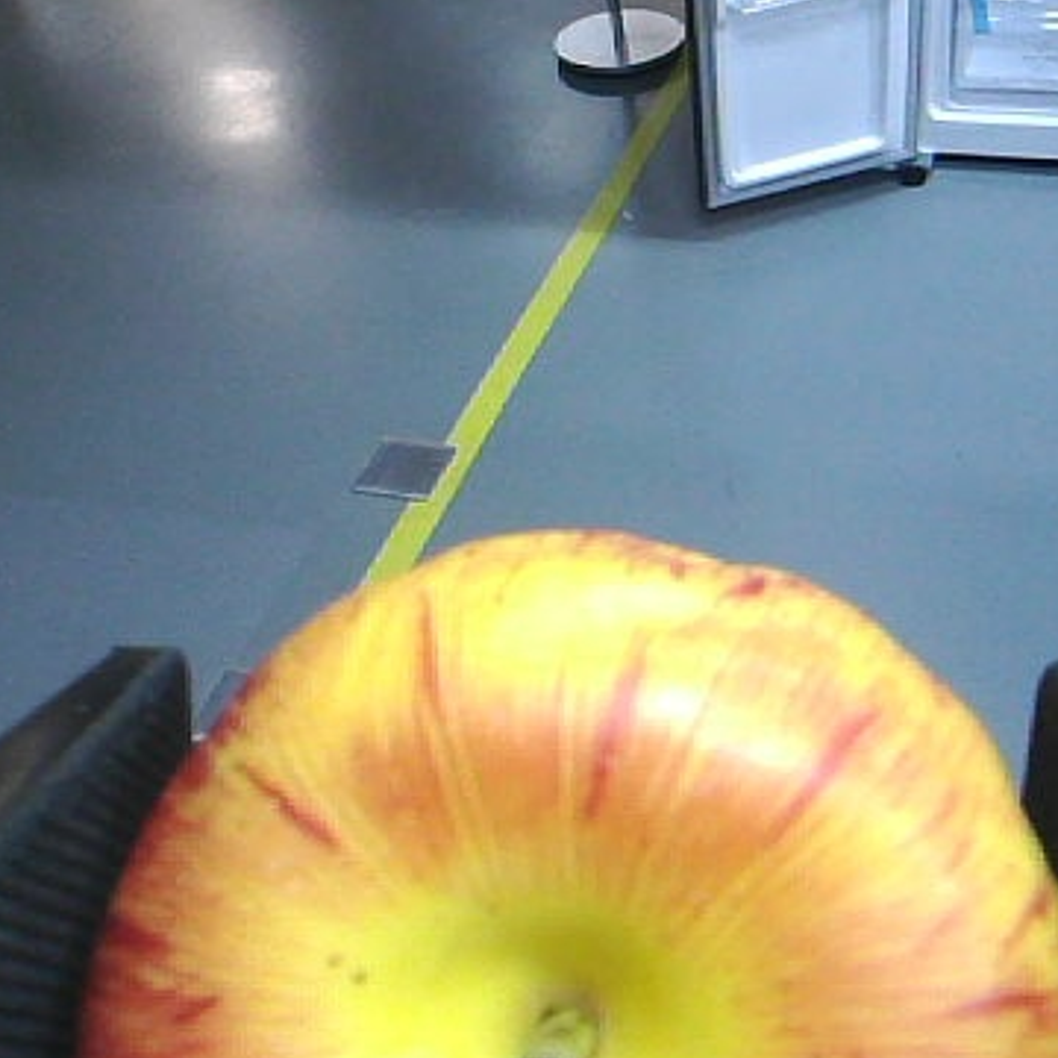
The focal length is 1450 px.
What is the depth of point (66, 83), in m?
3.18
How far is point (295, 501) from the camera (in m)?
1.99
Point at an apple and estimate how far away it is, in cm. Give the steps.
Location: (586, 841)
Edge pixels: (142, 840), (1033, 840)
Apparent span = 1033 - 142 = 891 px
True span: about 5.8 cm
Depth = focal length * true span / apparent span = 1450 * 5.8 / 891 = 9.4 cm
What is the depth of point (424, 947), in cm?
9.2
